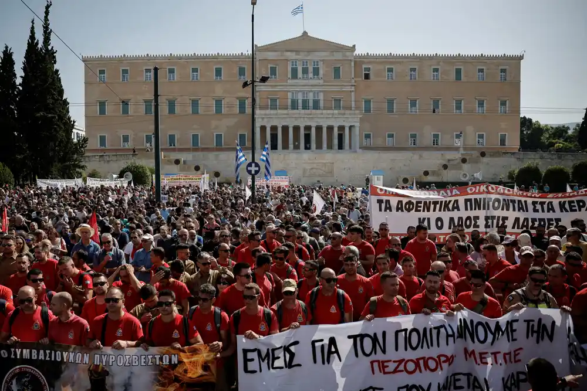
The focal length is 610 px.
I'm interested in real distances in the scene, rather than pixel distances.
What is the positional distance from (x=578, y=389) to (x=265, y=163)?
1799 cm

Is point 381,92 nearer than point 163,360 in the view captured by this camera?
No

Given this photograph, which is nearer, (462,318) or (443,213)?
(462,318)

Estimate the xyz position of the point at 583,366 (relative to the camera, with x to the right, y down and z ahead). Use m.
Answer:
(2.48, 1.46, 5.20)

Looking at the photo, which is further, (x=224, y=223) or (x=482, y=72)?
(x=482, y=72)

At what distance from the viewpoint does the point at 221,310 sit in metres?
5.20

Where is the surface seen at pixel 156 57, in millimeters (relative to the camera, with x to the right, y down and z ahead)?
(-13397, -13541, 59469)

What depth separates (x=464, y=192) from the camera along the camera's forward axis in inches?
389

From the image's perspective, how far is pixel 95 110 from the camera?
198 ft

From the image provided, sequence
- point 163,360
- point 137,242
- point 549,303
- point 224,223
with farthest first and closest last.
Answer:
point 224,223 > point 137,242 > point 549,303 > point 163,360

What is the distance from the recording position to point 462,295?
5711mm

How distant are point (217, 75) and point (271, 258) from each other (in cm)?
5515

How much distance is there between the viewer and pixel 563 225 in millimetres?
9672

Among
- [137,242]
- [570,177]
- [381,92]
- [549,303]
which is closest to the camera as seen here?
[549,303]

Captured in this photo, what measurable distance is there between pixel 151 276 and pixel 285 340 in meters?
2.34

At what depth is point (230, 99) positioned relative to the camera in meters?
59.8

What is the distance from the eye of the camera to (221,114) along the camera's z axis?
60.0m

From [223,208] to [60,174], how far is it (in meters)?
22.7

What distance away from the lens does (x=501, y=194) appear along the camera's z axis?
9.80 m

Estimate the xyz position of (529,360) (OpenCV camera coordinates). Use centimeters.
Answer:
(206, 144, 533)

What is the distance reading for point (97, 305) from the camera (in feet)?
17.8

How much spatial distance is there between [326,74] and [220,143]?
12.4 meters

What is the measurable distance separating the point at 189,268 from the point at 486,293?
3300mm
